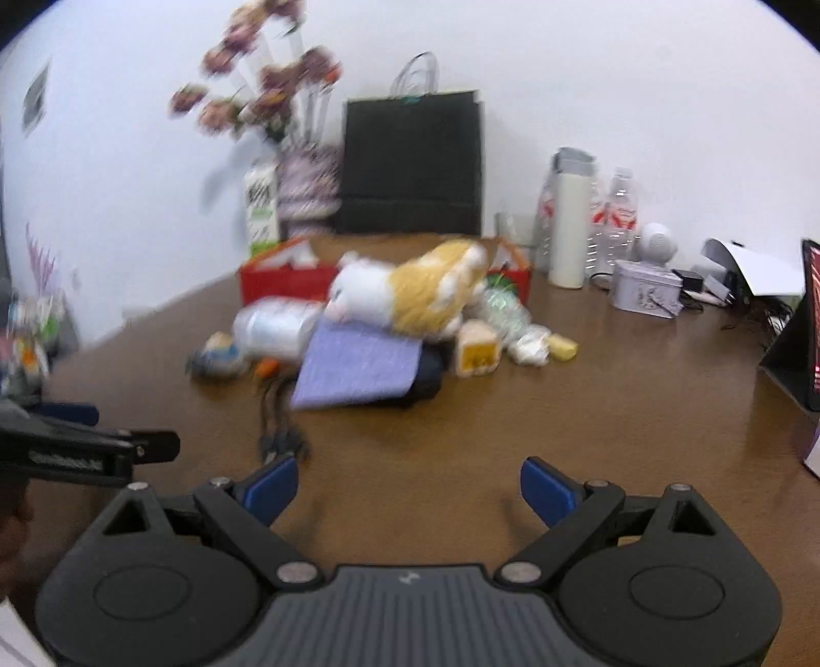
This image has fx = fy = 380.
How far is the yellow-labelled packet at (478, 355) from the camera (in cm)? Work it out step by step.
Actual size ≈ 5.0 cm
Endpoints: (478, 319), (478, 375)
Size in pixels = 375 - 319 = 56 px
Distance = focal length * actual size / size in pixels = 380 * 5.0 / 56 = 33.9 cm
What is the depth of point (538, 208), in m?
0.652
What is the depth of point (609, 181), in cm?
59.0
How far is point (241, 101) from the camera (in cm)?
56.4
